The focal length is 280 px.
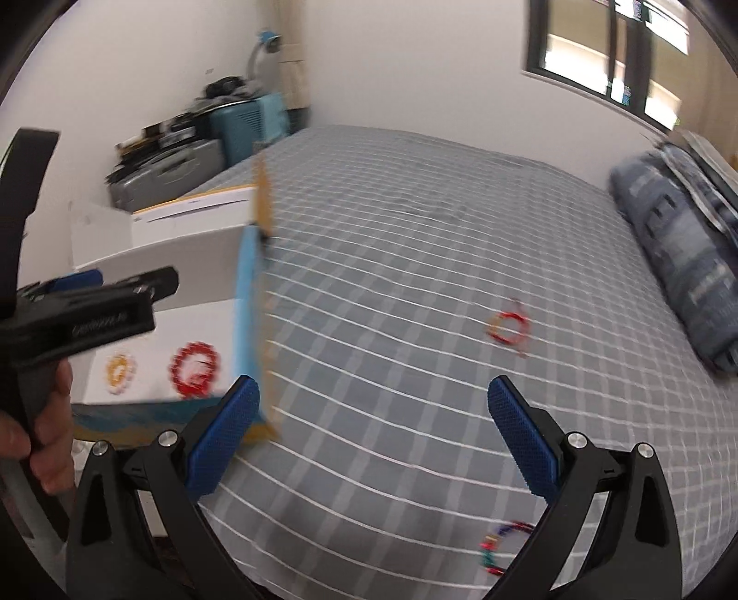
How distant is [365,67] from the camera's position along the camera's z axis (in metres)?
0.936

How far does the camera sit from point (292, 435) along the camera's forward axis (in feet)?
0.861

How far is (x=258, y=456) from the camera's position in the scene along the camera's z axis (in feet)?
0.783

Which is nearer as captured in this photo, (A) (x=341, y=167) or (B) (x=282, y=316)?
(B) (x=282, y=316)

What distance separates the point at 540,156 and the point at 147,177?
1457 mm

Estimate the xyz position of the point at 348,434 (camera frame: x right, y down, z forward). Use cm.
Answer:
(-2.9, 13.6, 26.8)

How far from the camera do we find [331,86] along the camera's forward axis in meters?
1.043

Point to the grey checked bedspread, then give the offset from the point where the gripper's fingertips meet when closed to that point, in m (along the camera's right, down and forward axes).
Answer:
[415, 259], offset (0.069, -0.111, 0.377)

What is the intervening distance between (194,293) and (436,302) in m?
0.366

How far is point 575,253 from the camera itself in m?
0.581

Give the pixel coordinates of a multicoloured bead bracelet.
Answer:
(505, 545)

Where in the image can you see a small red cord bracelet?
(508, 327)

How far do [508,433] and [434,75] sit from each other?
1258 millimetres

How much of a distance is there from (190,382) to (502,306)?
0.457 meters

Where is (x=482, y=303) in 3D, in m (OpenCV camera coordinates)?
(0.165, 0.004, 0.422)

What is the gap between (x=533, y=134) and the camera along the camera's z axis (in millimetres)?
873

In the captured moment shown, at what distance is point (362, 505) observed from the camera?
21.1 centimetres

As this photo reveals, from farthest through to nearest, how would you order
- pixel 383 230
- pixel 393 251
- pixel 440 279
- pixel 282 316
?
pixel 383 230 → pixel 393 251 → pixel 440 279 → pixel 282 316

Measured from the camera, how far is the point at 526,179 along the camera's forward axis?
2.776 feet

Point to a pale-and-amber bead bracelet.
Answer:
(121,372)

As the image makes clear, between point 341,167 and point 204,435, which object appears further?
point 341,167
